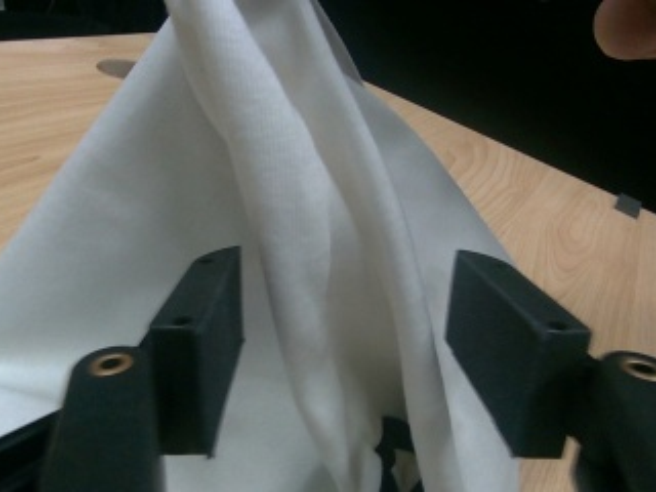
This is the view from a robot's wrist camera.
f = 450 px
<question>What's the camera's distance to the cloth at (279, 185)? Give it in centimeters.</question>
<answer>9.9</answer>
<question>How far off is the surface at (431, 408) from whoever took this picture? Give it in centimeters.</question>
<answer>11.0</answer>
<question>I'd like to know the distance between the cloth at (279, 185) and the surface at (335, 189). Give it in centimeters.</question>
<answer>1.6</answer>
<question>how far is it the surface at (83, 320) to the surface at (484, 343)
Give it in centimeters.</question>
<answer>13.2</answer>
